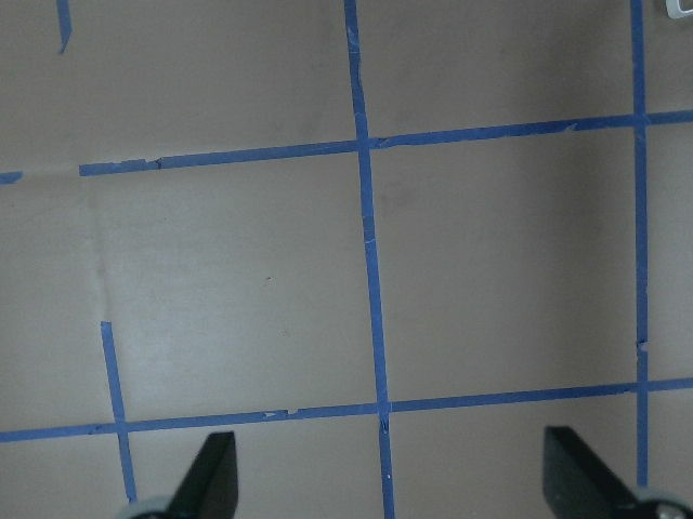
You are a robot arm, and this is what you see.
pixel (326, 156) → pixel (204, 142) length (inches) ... 4.2
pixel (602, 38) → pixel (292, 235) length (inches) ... 12.1
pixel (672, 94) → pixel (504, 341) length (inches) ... 10.0
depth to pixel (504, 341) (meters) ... 0.454
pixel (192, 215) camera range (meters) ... 0.443
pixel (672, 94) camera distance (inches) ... 16.6
